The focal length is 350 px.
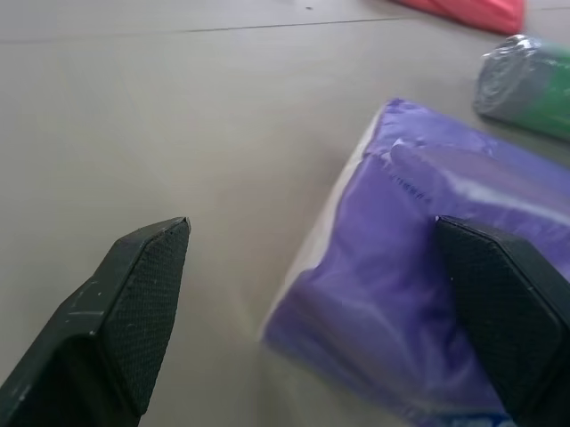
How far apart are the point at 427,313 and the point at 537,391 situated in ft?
0.09

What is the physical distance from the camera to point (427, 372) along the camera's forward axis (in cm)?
8.0

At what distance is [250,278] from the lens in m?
0.13

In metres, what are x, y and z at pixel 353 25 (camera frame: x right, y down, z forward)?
(0.061, -0.170, 0.312)

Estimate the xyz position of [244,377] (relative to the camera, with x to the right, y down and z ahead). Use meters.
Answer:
(-0.012, 0.049, 0.104)

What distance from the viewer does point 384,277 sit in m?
0.09

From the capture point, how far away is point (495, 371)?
0.07 m

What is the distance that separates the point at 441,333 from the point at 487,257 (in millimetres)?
22

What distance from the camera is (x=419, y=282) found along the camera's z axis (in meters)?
0.09

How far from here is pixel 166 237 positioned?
3.32 inches

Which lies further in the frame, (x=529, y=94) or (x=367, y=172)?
(x=529, y=94)

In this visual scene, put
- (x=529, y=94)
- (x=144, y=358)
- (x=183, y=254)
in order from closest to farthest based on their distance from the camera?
(x=144, y=358) → (x=183, y=254) → (x=529, y=94)

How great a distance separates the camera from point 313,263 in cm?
8.6

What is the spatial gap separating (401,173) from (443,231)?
22 millimetres

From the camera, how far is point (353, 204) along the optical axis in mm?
97

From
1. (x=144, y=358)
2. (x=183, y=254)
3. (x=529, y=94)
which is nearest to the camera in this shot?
(x=144, y=358)

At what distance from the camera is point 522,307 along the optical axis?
0.06 m

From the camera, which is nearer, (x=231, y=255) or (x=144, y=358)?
(x=144, y=358)

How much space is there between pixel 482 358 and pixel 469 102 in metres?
0.25

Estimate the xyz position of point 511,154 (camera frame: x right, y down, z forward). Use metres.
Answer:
(0.088, -0.024, 0.135)

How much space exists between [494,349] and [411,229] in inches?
1.47

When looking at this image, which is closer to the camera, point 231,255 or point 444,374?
point 444,374

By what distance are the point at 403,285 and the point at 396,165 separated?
3.9 cm
